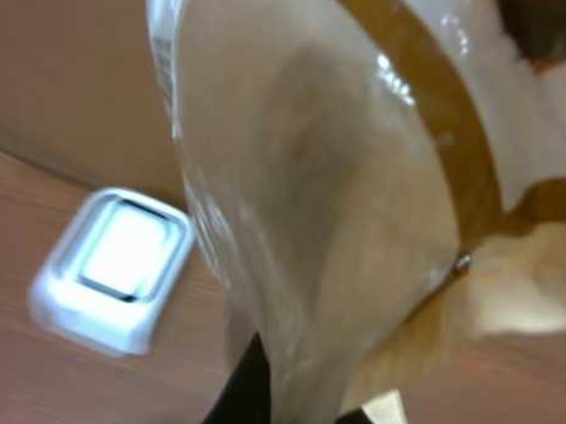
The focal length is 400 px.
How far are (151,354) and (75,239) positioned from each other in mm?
126

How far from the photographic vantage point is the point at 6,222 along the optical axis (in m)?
0.426

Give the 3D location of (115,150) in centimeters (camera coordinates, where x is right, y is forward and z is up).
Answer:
(-17.0, 41.2, 6.2)

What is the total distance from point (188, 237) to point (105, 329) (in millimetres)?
102

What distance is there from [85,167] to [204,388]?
0.879 feet

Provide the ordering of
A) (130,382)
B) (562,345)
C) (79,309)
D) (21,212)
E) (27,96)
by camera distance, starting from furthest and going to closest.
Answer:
(562,345)
(21,212)
(27,96)
(130,382)
(79,309)

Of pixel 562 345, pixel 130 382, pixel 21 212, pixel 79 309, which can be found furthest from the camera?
pixel 562 345

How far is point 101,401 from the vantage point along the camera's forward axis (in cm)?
35.1

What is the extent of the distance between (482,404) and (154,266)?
36.7cm

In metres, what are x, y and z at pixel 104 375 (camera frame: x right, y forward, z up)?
(-0.159, 0.363, -0.146)

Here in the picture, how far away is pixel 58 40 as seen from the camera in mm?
350

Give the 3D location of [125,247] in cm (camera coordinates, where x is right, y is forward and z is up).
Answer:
(-13.6, 35.2, -3.0)

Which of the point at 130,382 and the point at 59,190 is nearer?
the point at 130,382

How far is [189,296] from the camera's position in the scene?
0.421 metres

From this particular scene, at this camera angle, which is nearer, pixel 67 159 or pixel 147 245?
pixel 147 245

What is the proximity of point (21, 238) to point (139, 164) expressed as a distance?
144mm

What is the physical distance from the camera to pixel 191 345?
39.4 centimetres

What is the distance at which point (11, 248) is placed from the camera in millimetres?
412

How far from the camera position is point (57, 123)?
410mm

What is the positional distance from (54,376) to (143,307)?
0.105 m

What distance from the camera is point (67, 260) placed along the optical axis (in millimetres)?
343

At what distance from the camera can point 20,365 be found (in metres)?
0.354
